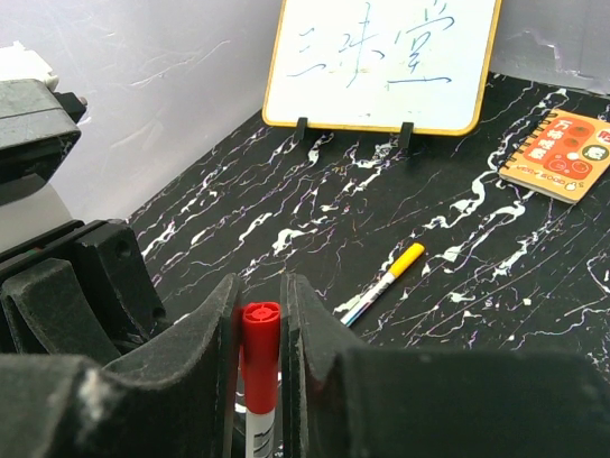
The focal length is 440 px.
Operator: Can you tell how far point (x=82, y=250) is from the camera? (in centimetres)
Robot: Approximately 16.6 cm.
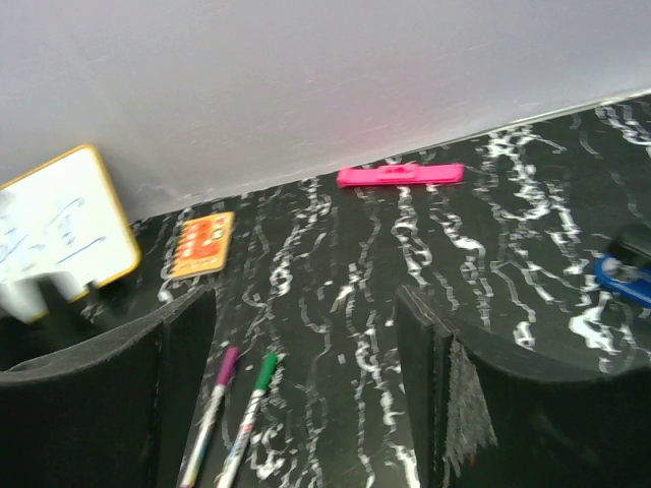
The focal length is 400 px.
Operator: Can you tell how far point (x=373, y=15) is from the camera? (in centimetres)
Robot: Approximately 44.7 cm.
